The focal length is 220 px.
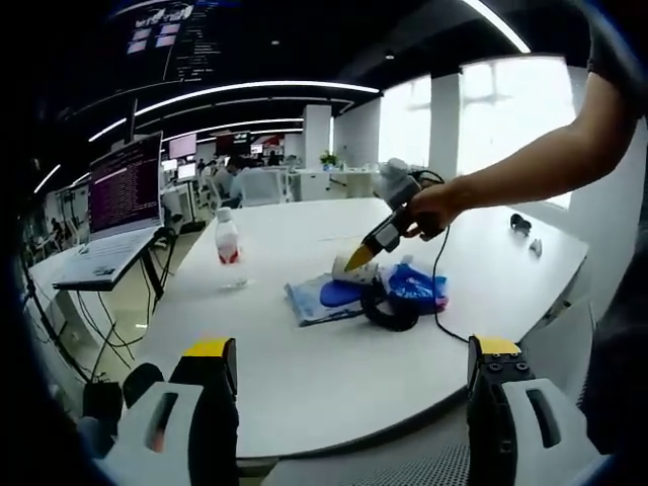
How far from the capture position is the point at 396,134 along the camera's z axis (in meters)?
3.87

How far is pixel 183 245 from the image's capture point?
97.80 inches

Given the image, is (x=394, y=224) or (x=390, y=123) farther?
(x=390, y=123)

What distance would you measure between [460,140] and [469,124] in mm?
298

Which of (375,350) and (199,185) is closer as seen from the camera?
(375,350)

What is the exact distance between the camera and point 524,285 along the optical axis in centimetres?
45.2

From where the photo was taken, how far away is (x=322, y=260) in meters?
0.57

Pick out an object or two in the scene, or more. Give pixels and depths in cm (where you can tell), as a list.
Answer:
- clear bottle [227,248]
- white paper cup [344,269]
- blue bag [417,288]: 40.0 cm
- blue-and-white packet [312,302]: 39.7 cm
- white table [304,375]: 25.8 cm
- open laptop [122,203]

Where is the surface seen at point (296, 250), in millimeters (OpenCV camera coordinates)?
(-144, 2, 623)

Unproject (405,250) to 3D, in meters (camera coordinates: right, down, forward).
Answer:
(0.186, 0.002, 0.641)

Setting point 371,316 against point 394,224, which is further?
point 371,316

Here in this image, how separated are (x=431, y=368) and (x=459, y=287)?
0.848 feet

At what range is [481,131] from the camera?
6.918 feet

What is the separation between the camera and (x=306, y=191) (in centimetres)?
330.7

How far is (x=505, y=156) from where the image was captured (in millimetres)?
1895

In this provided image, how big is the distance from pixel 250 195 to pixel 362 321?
7.282ft

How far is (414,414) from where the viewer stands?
199 millimetres

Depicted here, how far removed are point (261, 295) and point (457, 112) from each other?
3.33 m
